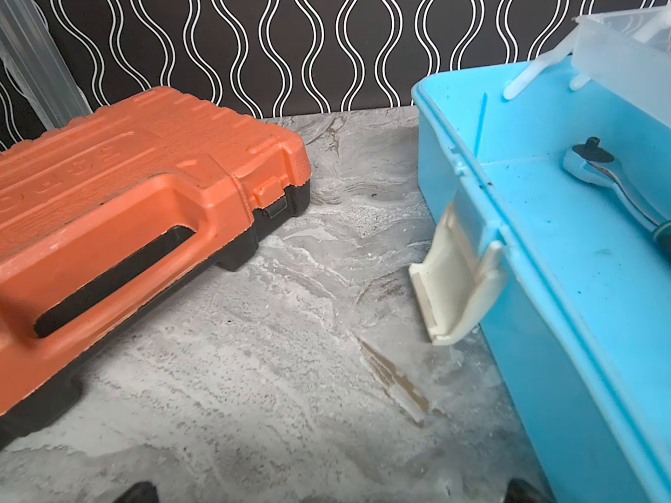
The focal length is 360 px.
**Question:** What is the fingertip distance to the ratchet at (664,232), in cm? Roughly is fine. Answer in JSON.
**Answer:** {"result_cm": 23}

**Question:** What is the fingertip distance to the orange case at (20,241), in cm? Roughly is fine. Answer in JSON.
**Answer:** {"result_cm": 19}

